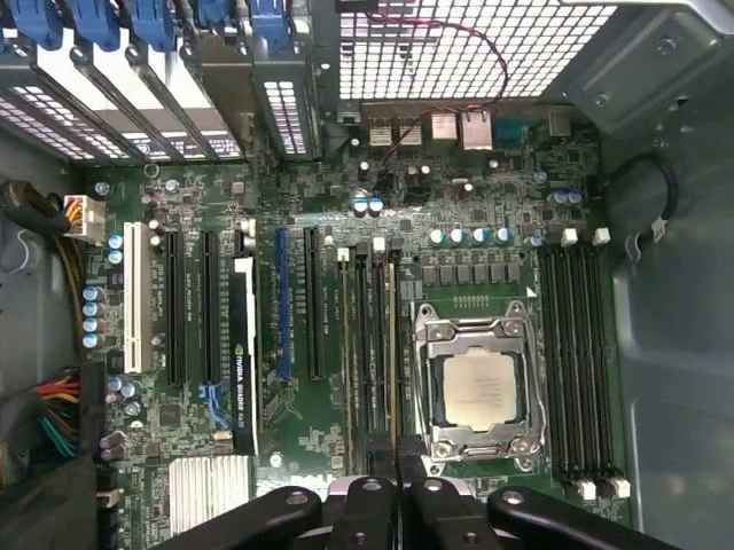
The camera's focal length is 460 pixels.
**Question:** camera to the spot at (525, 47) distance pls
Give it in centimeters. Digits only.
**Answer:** 20

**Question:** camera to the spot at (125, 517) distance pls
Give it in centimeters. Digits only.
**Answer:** 26

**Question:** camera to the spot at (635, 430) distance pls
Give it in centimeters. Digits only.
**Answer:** 27

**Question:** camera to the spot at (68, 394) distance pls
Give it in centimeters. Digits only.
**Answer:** 23

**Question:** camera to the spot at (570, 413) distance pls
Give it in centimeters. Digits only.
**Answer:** 27

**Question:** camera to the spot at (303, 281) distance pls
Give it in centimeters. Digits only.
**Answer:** 27

